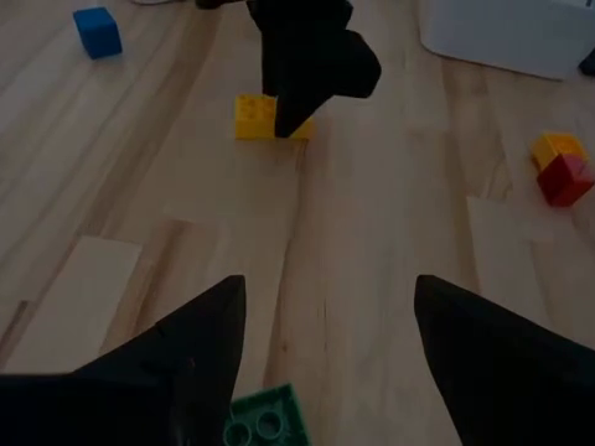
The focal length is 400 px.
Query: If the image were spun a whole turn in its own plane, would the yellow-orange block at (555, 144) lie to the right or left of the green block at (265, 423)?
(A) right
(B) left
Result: (A) right
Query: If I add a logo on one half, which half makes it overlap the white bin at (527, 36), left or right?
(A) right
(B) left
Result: (A) right
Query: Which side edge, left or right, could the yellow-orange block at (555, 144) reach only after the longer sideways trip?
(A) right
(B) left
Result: (B) left
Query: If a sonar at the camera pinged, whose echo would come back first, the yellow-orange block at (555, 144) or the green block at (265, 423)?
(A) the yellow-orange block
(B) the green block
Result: (B) the green block
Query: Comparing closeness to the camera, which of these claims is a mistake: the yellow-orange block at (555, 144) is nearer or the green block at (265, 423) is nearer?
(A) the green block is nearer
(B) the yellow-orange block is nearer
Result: (B) the yellow-orange block is nearer
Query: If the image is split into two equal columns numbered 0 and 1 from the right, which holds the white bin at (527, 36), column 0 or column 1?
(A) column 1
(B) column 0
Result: (B) column 0
